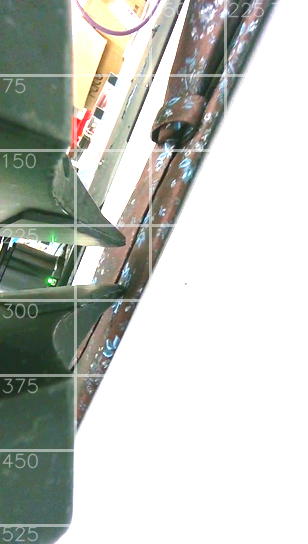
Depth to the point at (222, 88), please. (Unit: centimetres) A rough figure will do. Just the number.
13

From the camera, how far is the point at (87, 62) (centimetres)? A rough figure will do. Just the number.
102

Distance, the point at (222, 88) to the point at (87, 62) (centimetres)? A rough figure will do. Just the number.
117

